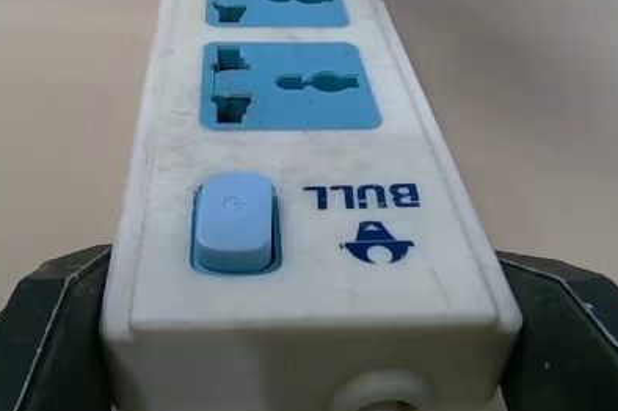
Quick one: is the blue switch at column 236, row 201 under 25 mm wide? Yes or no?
Yes
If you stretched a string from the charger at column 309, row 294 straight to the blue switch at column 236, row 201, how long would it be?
17 mm
